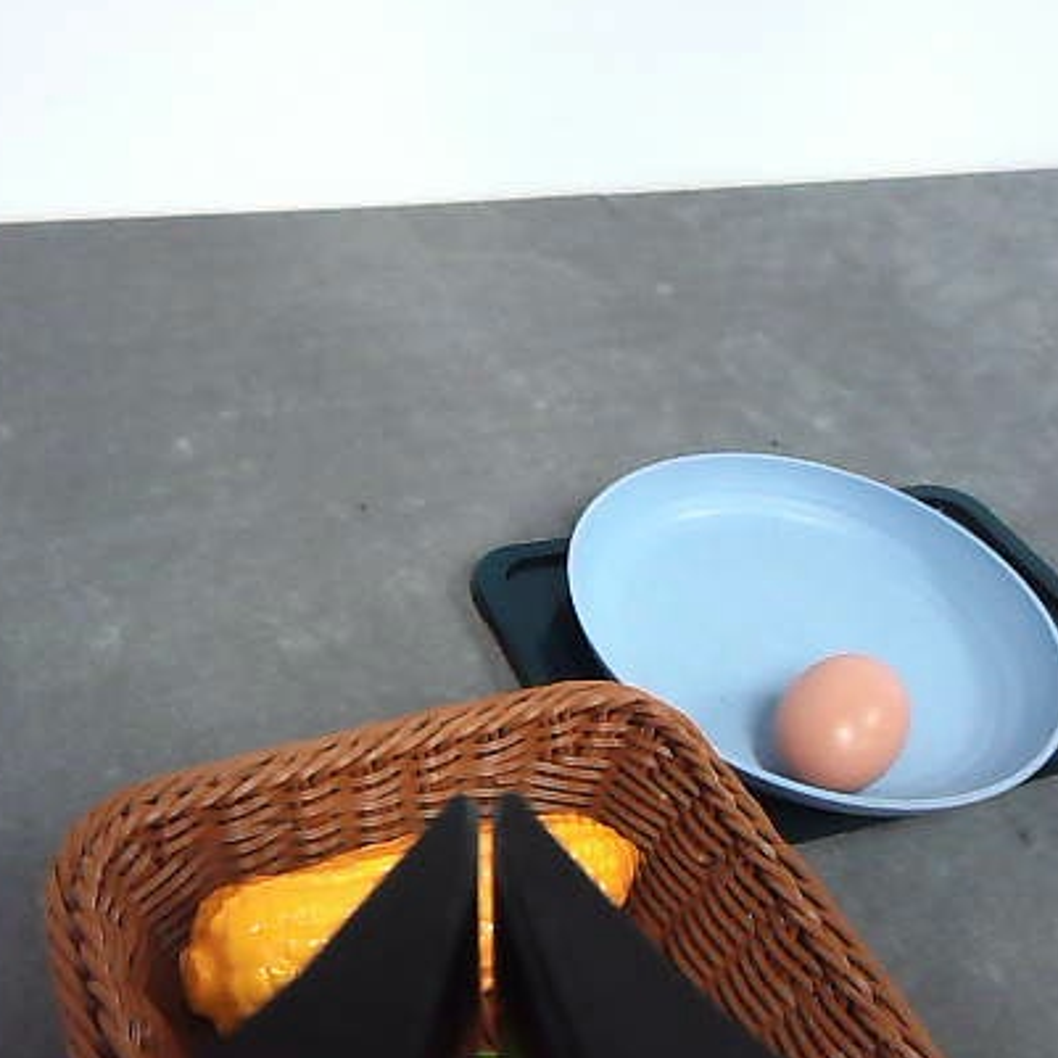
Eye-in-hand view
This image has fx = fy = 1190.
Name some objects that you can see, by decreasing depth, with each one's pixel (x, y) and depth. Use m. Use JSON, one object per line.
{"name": "orange egg", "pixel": [842, 724], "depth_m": 0.436}
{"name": "yellow corn", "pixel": [249, 937], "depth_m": 0.305}

